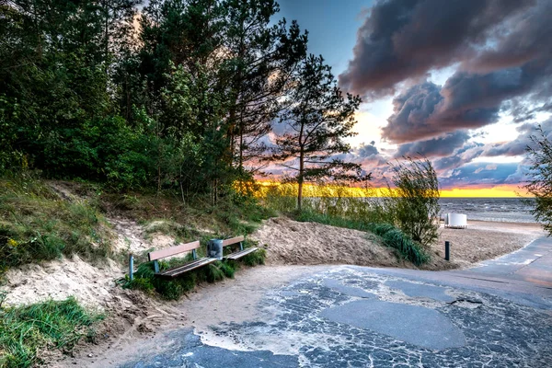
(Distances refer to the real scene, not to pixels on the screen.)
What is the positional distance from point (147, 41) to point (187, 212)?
26.8ft

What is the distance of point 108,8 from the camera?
1456cm

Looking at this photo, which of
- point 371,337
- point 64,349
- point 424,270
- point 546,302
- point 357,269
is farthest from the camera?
point 424,270

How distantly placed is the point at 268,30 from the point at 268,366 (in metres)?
12.3

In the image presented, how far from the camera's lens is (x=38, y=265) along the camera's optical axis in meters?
4.29

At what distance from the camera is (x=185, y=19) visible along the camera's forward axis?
1138 cm

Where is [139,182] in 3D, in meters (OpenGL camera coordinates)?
(-3.95, 0.04, -9.15)

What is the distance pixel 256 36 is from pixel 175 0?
341 centimetres

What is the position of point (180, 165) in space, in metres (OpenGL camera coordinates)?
(-2.76, 0.55, -9.17)

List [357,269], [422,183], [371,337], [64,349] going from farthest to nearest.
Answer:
[422,183] → [357,269] → [371,337] → [64,349]

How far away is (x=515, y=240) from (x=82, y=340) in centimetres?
1848

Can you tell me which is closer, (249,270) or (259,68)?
(249,270)

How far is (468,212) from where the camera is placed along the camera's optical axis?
1612 inches

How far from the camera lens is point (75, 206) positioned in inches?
237

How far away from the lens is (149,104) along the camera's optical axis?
11914 millimetres

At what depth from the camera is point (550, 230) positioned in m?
7.96

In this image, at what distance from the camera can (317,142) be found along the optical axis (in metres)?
13.9

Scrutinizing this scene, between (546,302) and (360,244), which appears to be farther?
(360,244)

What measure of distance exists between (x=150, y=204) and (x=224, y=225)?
6.80 feet

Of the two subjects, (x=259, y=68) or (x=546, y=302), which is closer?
(x=546, y=302)

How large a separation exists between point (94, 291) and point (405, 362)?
4015 millimetres

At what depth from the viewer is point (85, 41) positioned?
11.9m

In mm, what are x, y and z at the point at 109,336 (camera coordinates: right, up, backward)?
(-1952, -1780, -3699)
